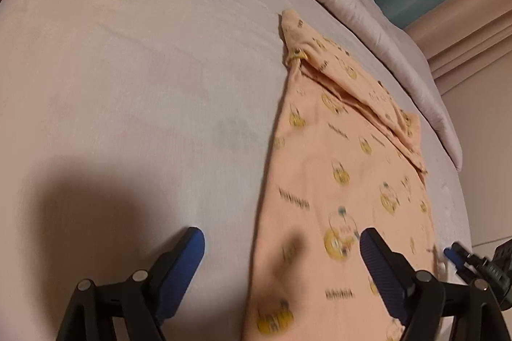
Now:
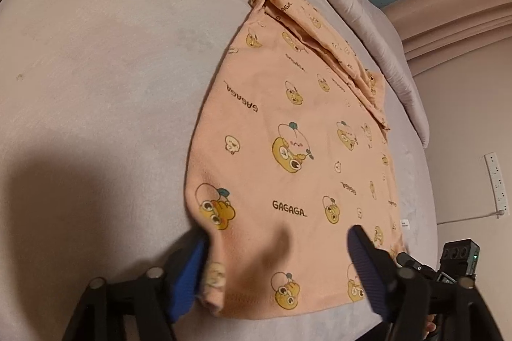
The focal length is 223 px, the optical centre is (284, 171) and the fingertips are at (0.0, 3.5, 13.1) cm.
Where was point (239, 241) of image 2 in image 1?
[296, 336]
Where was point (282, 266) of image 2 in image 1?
out of view
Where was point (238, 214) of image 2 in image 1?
[296, 316]
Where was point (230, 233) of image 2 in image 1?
[289, 334]
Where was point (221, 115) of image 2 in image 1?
[277, 225]
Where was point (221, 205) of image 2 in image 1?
[283, 314]
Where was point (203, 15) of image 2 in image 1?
[240, 94]
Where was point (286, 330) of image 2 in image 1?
out of view
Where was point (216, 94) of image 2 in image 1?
[270, 203]
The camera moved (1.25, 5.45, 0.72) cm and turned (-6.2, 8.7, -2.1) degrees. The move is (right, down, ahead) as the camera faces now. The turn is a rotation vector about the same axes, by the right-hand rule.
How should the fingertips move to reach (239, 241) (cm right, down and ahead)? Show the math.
In image 1: (296, 336)
Lens distortion: too large to triangulate
Depth by eye ≈ 12.0 cm
Right of the camera ≈ -2.6 cm
Down from the camera ≈ 4.0 cm
Offset = (right, down, depth) - fingertips = (-2.6, 4.0, 12.0) - (0.0, 3.5, 13.1) = (-2.6, 0.5, -1.1) cm
If I closed now, would that point be between the fingertips? maybe
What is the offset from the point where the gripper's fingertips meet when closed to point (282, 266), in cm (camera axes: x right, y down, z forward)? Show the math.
In image 1: out of view, so can't triangulate
Depth by eye ≈ 13.8 cm
Right of the camera ≈ -0.2 cm
Down from the camera ≈ 6.2 cm
Offset = (right, down, depth) - fingertips = (-0.2, 6.2, 13.8) - (0.0, 3.5, 13.1) = (-0.2, 2.7, 0.7) cm
If I closed now, would that point be between the fingertips? no
